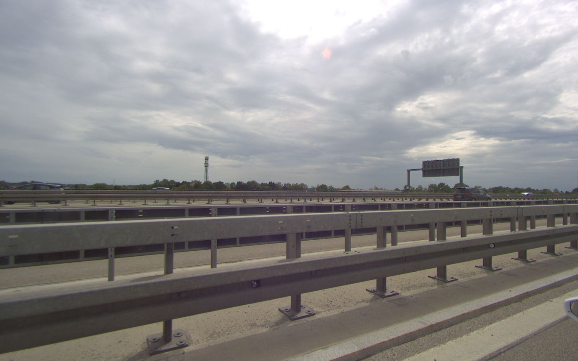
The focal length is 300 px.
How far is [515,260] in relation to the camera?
18.2ft

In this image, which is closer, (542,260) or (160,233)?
(542,260)

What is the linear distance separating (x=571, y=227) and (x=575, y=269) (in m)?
1.86

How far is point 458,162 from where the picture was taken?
70.2 meters

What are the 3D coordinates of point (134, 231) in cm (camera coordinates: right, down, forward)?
(-469, 139, 885)

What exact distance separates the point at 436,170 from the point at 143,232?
78.9 metres

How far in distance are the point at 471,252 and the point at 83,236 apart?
882 cm

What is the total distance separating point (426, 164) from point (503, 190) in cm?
3677

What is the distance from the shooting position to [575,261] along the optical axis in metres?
5.59

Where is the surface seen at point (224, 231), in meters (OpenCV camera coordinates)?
(-2.07, 1.44, 9.12)

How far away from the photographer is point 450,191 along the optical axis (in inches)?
1099

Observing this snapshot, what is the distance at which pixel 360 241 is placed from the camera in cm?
800

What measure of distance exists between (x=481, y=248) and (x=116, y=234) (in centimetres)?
854

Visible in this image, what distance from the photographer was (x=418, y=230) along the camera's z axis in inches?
393

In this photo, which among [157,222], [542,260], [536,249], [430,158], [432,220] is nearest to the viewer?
[157,222]

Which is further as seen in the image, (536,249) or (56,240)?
(56,240)

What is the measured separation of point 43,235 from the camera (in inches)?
313

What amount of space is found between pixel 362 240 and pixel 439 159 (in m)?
76.2

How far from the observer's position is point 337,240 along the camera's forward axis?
26.5 feet

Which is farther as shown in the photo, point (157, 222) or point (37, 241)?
point (37, 241)

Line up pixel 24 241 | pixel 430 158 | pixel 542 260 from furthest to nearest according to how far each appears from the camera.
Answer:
pixel 430 158
pixel 24 241
pixel 542 260

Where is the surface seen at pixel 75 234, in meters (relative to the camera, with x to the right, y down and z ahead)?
(-5.94, 1.37, 8.16)

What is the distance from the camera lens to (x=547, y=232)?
578 centimetres
